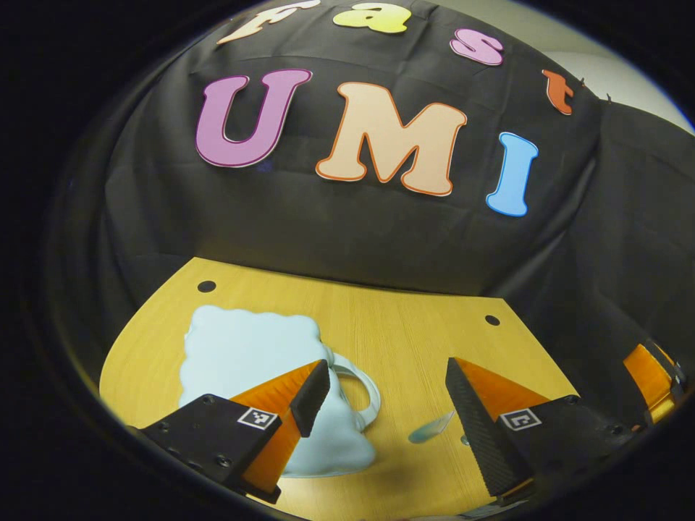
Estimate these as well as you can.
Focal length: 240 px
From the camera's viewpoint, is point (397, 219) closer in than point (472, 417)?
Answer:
No.
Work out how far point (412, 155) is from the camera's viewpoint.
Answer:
0.473 m.
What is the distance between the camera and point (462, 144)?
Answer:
0.458 m.
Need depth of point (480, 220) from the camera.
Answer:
0.539 m.
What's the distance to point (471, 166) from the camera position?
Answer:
0.480 m.
